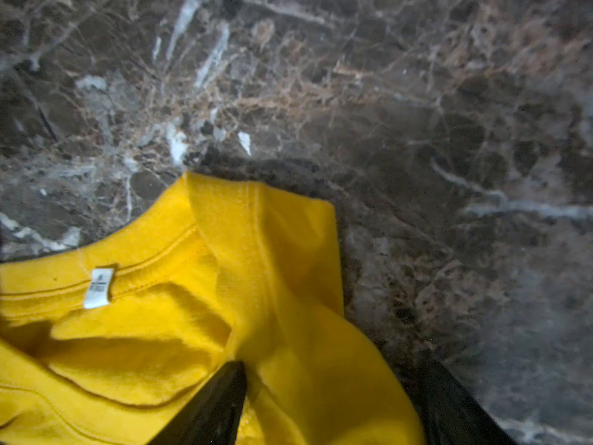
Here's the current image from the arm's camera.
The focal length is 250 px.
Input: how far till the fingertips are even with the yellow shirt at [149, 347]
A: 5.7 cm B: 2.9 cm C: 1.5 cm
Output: C
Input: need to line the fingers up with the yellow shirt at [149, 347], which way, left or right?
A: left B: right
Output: A
